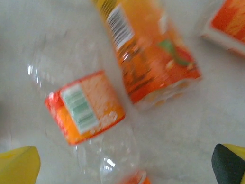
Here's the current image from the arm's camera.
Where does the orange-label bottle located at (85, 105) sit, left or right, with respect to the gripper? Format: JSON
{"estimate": "left"}
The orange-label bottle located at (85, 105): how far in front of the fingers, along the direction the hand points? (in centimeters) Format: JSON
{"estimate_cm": 4.2}
